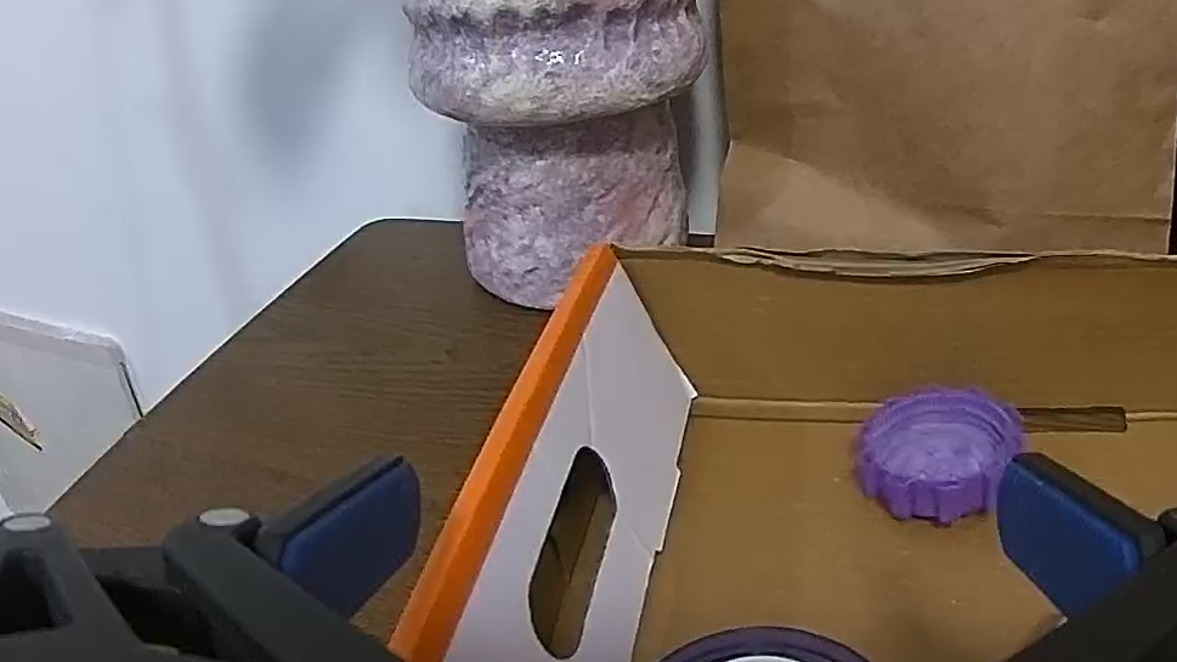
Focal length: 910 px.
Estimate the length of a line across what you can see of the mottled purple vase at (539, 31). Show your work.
Physical span ≈ 12.4 cm
Endpoints: (413, 42), (700, 19)
Apparent span = √((700 - 413)² + (42 - 19)²) = 288 px
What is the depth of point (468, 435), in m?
0.331
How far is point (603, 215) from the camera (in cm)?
39.5
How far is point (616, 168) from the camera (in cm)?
39.3
